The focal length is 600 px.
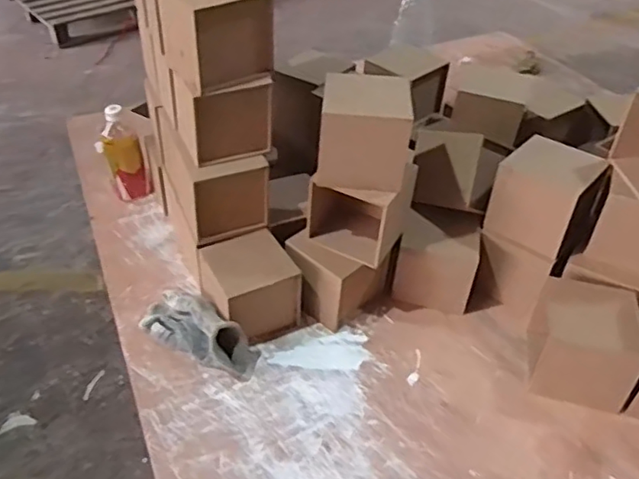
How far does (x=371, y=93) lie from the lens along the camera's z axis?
0.745m

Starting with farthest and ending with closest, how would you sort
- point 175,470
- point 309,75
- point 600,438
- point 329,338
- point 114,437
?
point 114,437 > point 309,75 > point 329,338 > point 600,438 > point 175,470

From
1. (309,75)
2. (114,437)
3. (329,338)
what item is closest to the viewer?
(329,338)

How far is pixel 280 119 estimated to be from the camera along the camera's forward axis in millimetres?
1180

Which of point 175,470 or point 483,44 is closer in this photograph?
point 175,470

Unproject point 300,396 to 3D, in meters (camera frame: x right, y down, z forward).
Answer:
(-0.027, 0.203, 0.798)

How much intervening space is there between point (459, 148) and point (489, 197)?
0.274ft

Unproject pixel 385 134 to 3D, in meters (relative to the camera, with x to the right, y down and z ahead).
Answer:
(0.076, -0.126, 0.721)

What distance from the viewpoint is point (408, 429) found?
0.777 m

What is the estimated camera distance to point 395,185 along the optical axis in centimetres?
77.5

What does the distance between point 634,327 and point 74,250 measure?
68.47 inches

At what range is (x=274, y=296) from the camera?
81.9 cm

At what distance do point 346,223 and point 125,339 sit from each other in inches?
14.39

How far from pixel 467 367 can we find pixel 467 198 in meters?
0.234

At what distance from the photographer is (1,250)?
2.049 meters

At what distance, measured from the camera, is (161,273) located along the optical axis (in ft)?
3.128

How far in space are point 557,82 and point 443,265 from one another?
797 mm

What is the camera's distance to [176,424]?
755mm

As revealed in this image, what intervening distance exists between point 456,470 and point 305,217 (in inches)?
14.78

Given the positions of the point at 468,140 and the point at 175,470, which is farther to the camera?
the point at 468,140

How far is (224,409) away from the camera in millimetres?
777

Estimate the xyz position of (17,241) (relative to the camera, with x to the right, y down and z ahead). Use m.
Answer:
(-1.101, 0.008, 2.086)
